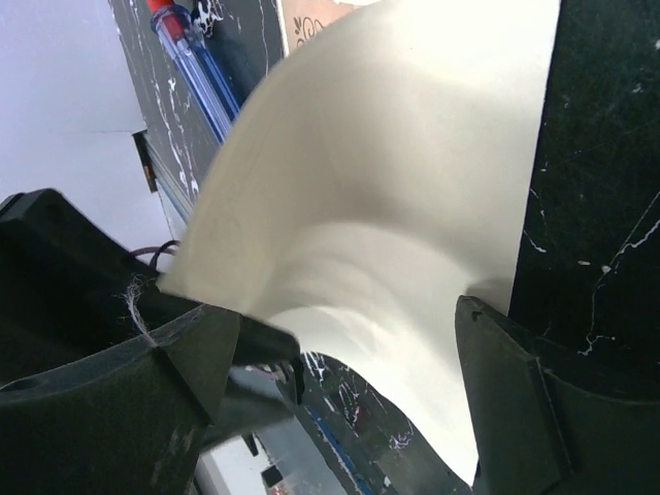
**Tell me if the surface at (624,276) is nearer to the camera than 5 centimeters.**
No

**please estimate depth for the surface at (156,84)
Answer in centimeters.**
Maybe 41.6 centimeters.

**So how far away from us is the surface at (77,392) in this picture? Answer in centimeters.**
That's 7.2 centimeters.

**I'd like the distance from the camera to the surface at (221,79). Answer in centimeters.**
26.0 centimeters, roughly.

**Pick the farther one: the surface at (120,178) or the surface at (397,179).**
It would be the surface at (120,178).

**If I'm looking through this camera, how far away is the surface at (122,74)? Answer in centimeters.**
54.7 centimeters from the camera.

